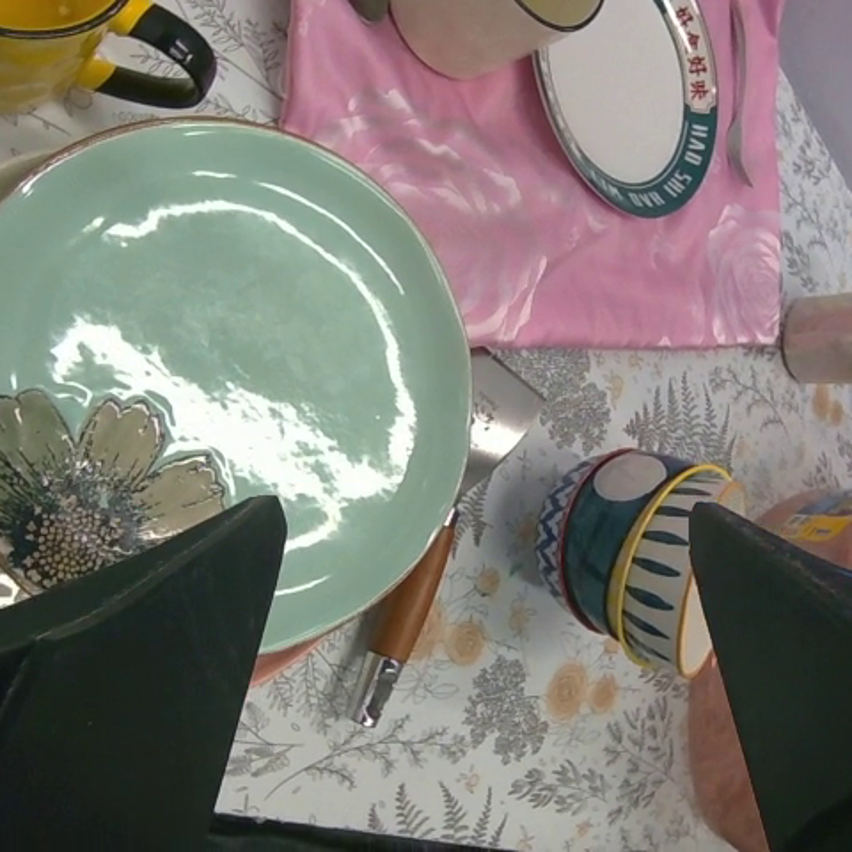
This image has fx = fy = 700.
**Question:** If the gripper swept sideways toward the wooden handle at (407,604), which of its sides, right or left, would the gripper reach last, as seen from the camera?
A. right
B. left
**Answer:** B

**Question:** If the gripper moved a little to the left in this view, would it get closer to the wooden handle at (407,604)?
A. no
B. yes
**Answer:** B

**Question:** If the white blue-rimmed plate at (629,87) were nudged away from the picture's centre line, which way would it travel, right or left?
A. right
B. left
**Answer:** A

